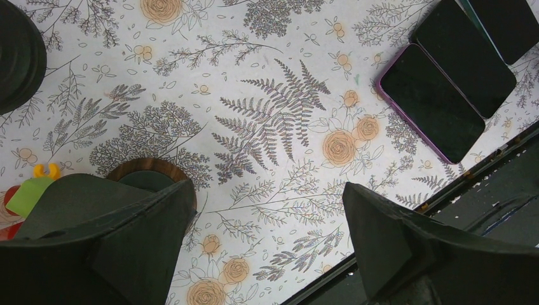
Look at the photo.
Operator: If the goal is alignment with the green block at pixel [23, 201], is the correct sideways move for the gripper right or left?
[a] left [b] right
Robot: [a] left
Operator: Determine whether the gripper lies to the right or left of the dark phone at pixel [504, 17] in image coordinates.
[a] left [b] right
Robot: [a] left
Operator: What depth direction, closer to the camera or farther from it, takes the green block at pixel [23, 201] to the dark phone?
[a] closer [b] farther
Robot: [b] farther
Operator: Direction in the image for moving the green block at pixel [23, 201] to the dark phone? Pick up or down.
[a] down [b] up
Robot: [b] up
